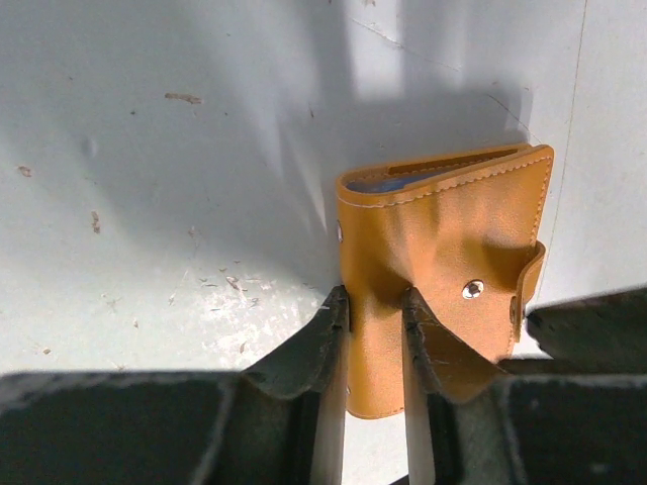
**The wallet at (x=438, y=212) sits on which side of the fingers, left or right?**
Right

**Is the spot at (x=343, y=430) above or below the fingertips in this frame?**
Below

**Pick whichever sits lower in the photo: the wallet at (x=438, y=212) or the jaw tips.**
The jaw tips

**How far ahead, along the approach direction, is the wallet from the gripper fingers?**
0.8 cm

